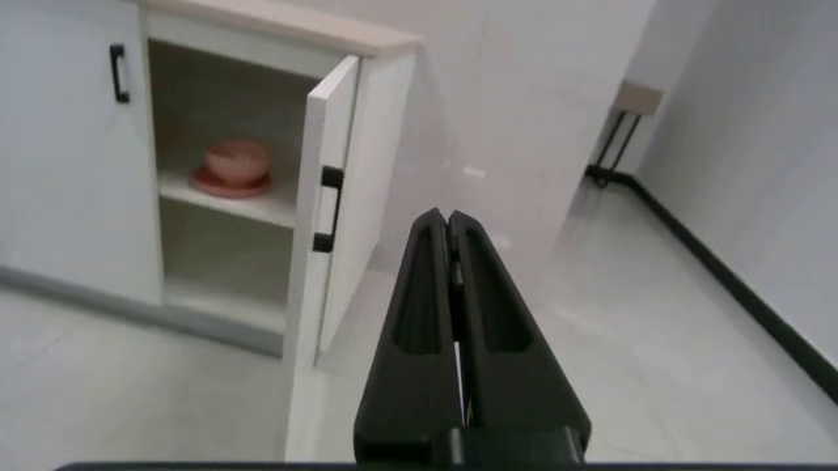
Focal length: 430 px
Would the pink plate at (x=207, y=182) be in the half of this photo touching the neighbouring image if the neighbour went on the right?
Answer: No.
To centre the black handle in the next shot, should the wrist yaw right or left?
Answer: Left.
